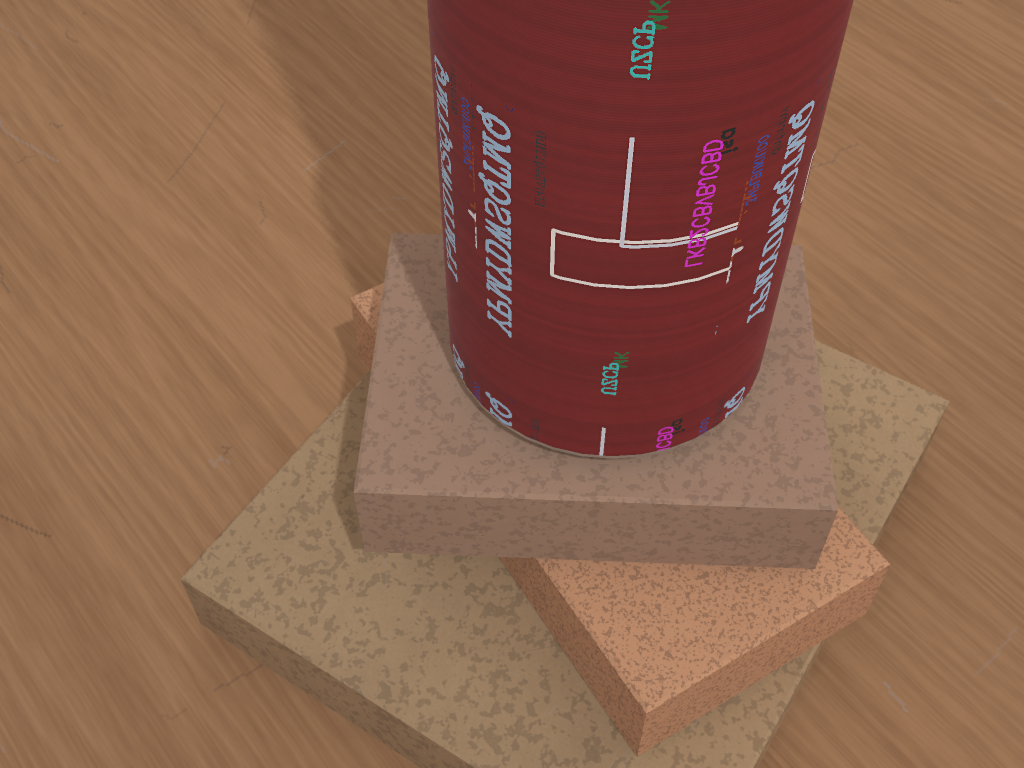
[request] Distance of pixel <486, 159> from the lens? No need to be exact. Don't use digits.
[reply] Eight inches.
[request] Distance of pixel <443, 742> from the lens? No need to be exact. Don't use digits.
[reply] Ten inches.
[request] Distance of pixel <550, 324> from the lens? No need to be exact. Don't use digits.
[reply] Eight inches.
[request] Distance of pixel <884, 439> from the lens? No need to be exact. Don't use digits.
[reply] Twelve inches.
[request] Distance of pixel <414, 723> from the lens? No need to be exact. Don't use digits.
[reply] Ten inches.
